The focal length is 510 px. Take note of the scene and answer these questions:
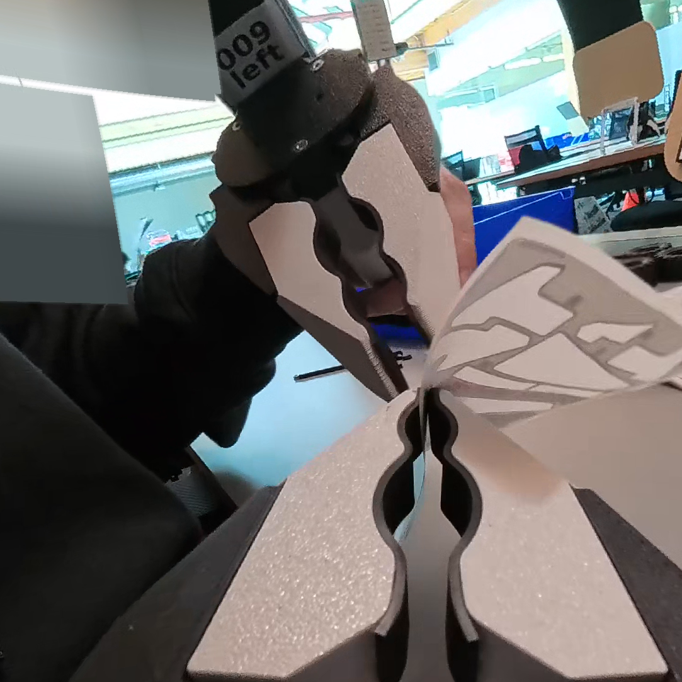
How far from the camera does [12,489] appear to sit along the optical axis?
0.209m

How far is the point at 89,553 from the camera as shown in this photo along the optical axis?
216 millimetres

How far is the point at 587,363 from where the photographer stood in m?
0.100

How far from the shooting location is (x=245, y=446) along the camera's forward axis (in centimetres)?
44.1

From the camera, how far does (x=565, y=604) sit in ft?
0.203

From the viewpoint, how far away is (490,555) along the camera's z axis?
0.072m

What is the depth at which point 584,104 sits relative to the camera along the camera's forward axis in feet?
6.897
